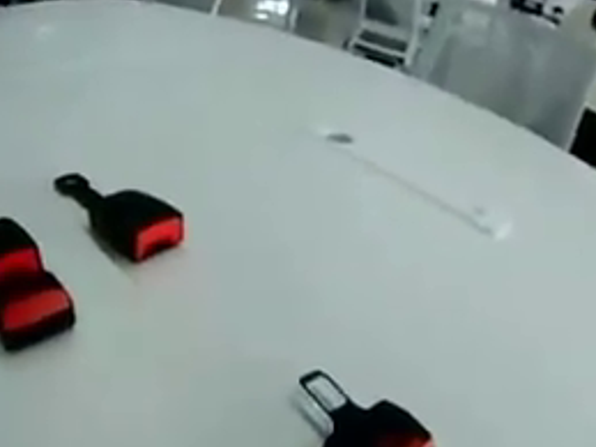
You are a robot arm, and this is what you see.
Could you tell me how far apart the point at x=433, y=74 and the point at x=505, y=38 really are?
[A] 0.072 meters
[B] 0.124 meters
[C] 0.042 meters
[D] 0.214 meters

D

delta depth the point at x=433, y=74 vs the point at x=553, y=157?
[A] 0.532 meters
[B] 0.256 meters

B

Which is closer to where the photo was taken from, the point at x=215, y=185 or the point at x=505, y=38?
[A] the point at x=215, y=185
[B] the point at x=505, y=38

A

distance from camera to the point at x=316, y=339?
[A] 1.740 meters
[B] 0.569 meters
[C] 0.995 meters
[D] 0.325 meters

D

What's the distance to the point at x=468, y=114 from the camera position?
[A] 1.493 meters
[B] 2.241 meters
[C] 0.995 meters

C

Quick one: depth of the point at x=433, y=109?
[A] 1.598 meters
[B] 0.947 meters

B

